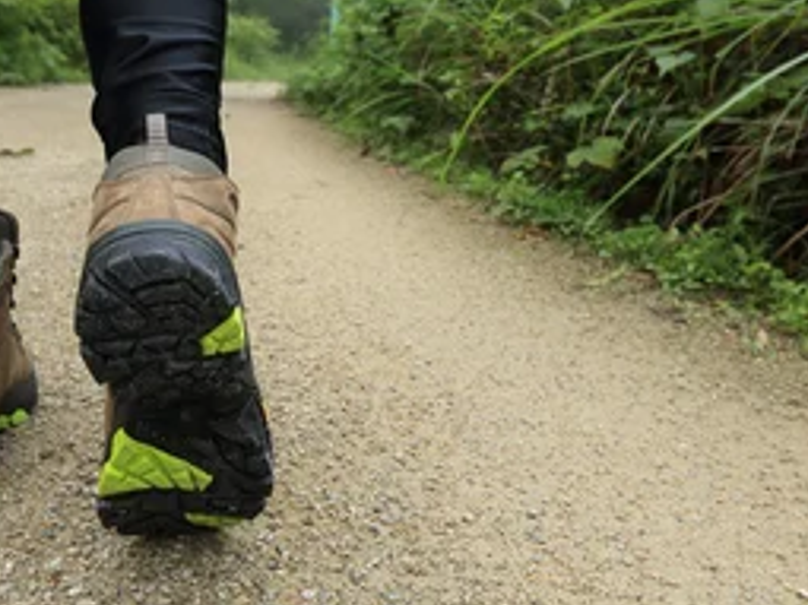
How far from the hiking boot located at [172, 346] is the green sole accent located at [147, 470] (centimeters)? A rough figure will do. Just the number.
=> 8
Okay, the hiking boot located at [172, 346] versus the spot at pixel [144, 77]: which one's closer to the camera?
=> hiking boot located at [172, 346]
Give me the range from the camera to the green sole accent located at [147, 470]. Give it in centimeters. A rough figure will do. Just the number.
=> 56
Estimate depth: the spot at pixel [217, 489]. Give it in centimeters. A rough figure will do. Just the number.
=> 57
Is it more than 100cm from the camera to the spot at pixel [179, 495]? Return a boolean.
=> False
